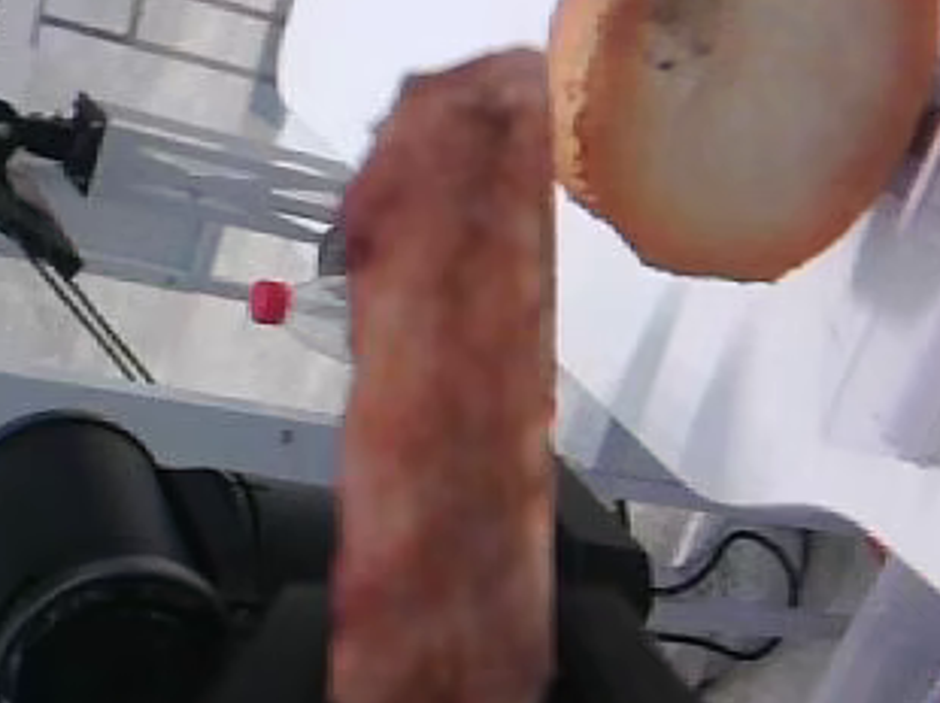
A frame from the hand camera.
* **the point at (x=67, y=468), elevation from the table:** 15 cm
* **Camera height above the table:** 26 cm
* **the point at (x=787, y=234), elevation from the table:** 3 cm
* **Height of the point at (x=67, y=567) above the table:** 15 cm
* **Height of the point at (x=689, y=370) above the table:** 0 cm
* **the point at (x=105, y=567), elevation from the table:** 15 cm
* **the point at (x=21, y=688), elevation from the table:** 16 cm
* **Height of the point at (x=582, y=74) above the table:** 10 cm
